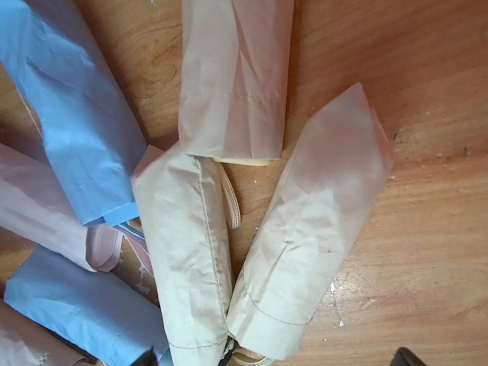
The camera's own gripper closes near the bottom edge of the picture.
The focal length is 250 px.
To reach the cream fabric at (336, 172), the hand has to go right.
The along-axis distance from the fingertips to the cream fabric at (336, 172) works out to 0.06 m.
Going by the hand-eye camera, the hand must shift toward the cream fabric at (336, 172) up.
